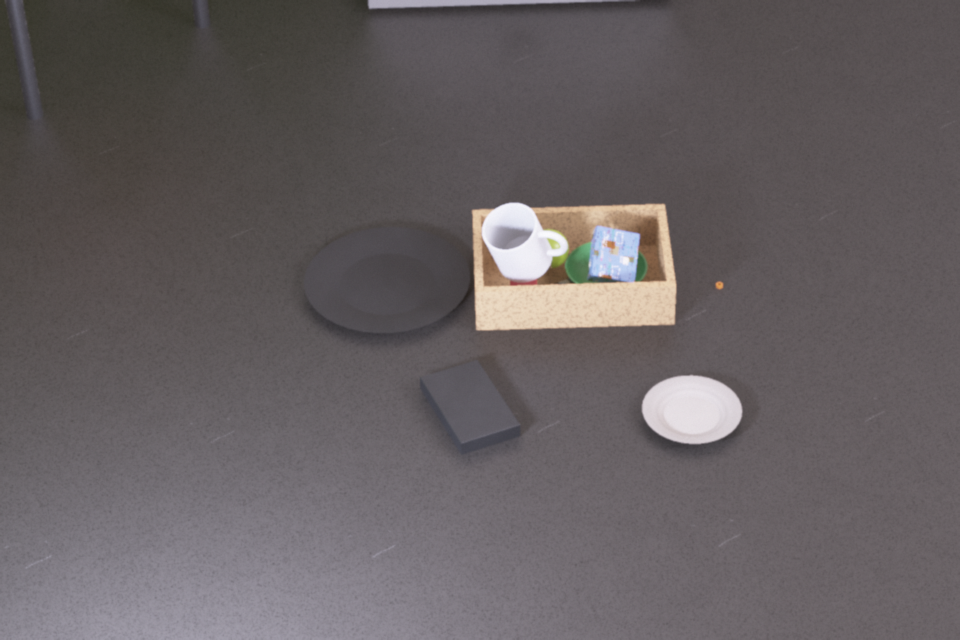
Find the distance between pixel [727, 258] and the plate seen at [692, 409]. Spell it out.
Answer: Thirty-six centimetres
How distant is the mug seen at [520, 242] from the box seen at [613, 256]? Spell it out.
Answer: Fourteen centimetres
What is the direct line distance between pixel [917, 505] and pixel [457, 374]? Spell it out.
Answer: Sixty-nine centimetres
